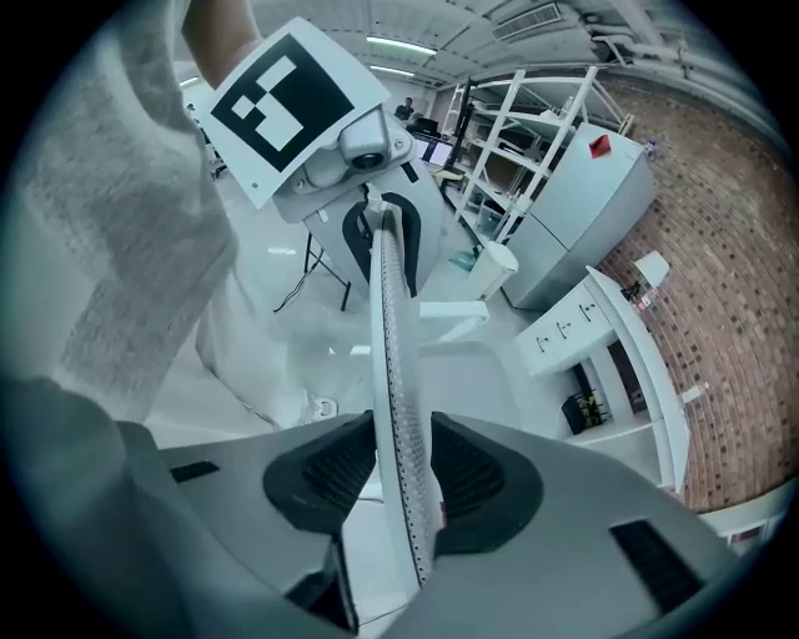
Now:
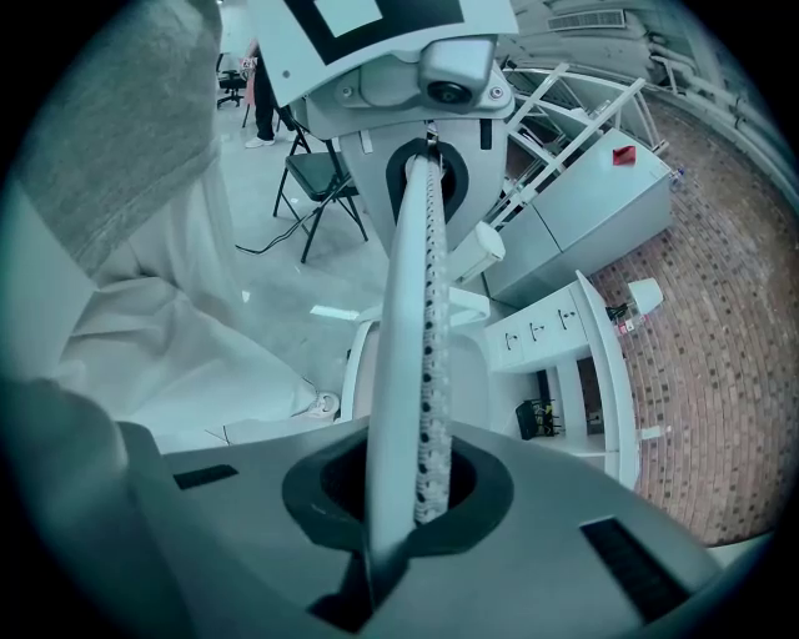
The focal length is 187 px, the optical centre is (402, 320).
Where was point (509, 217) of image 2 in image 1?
[513, 230]
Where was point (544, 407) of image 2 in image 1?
[588, 399]
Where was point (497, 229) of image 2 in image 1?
[504, 243]
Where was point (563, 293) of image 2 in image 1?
[580, 289]
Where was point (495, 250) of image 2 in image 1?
[508, 264]
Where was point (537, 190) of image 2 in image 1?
[532, 198]
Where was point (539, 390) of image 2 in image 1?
[579, 383]
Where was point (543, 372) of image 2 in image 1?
[579, 366]
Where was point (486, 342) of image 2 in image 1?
[519, 350]
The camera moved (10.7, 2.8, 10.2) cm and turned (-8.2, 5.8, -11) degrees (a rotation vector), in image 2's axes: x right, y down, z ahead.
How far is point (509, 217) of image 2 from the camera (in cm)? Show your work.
Same point in image 1: (513, 230)
Lens distortion: too large to triangulate
Estimated depth ≈ 133.4 cm
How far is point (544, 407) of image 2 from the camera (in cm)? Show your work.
Same point in image 1: (588, 399)
Lens distortion: too large to triangulate
Estimated depth ≈ 126.9 cm
